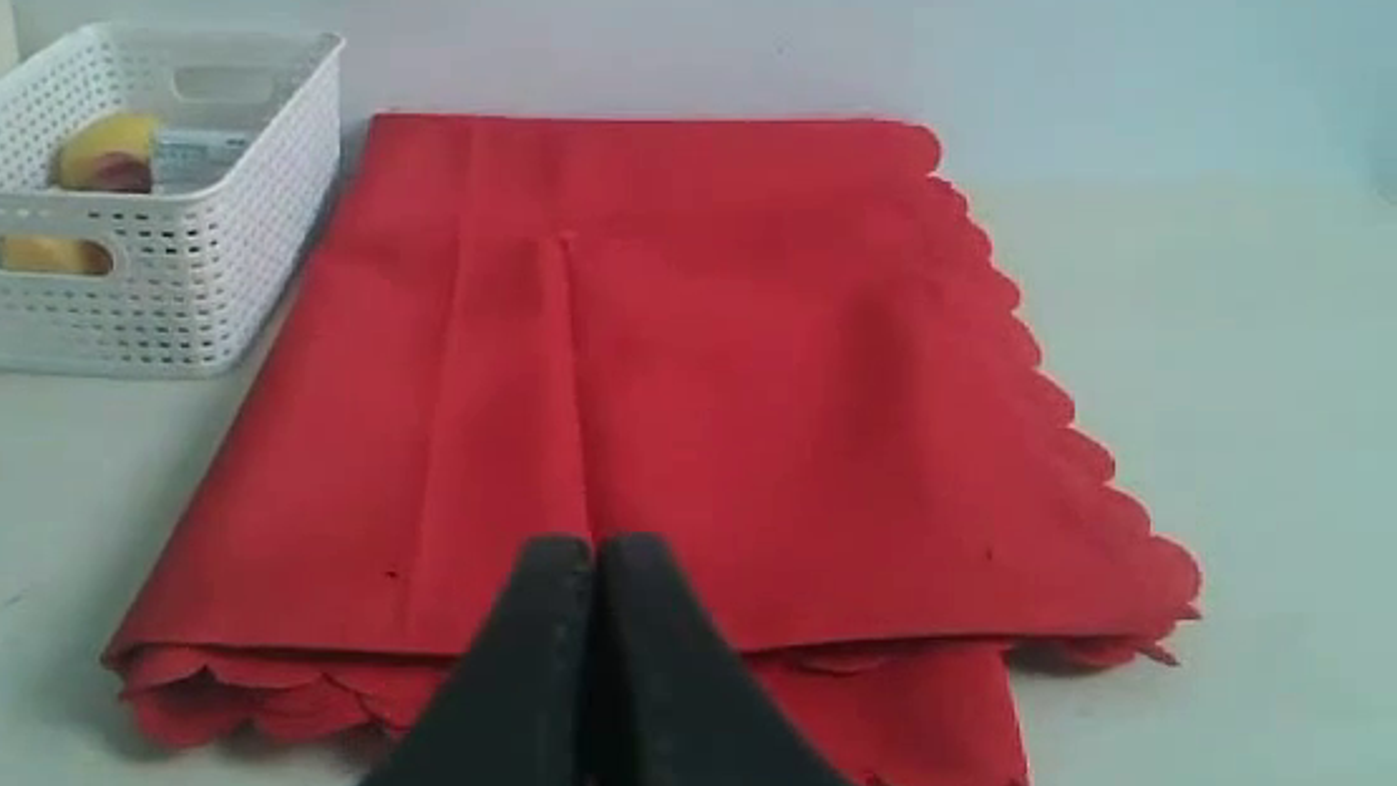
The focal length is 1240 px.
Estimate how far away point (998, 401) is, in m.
0.485
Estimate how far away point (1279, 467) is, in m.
0.476
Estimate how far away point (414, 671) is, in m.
0.367
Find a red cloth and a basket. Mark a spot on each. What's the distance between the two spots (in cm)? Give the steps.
Red cloth: at (670, 379), depth ≈ 50.4 cm
Basket: at (127, 217), depth ≈ 48.5 cm
Difference in the image plane ≈ 22.2 cm
Depth difference = 50.4 - 48.5 = 1.9 cm
Total distance = √(difference in the image plane² + depth difference²) = √(22.2² + 1.9²) = 22.3 cm
